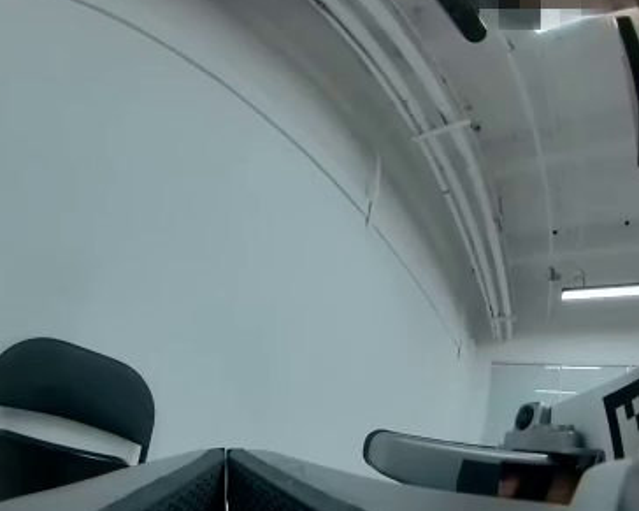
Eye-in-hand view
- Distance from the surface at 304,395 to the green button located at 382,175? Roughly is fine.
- Not in frame.
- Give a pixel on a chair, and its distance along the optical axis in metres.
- 69,383, 0.38 m
